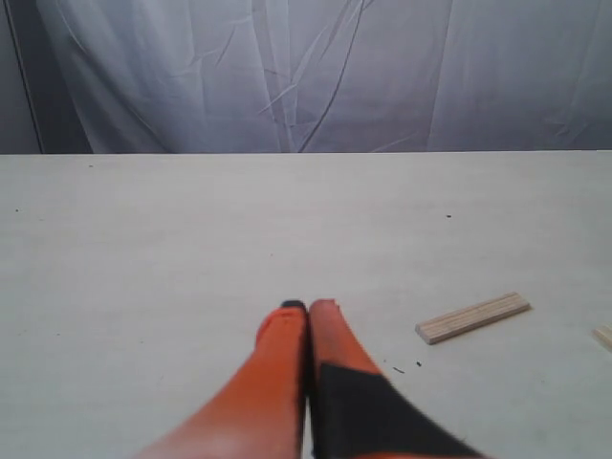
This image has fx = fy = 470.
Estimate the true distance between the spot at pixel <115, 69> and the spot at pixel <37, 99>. approximately 19 cm
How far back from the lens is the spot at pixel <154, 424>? approximately 30 cm
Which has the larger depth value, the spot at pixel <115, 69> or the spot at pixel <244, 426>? the spot at pixel <115, 69>
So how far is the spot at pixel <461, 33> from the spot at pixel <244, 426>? approximately 80 cm
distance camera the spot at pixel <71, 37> approximately 79 cm
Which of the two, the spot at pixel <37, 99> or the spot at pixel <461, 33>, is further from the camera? the spot at pixel <37, 99>
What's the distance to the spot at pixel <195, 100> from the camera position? approximately 80 cm
